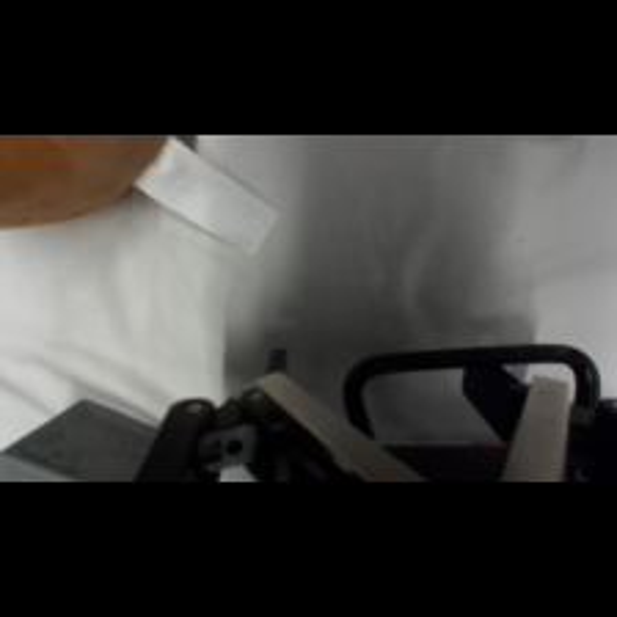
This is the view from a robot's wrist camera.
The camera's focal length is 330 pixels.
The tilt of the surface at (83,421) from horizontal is 85 deg.
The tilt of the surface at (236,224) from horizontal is 20 deg.
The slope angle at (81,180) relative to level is 77 deg.
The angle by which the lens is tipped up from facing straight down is 7 deg.
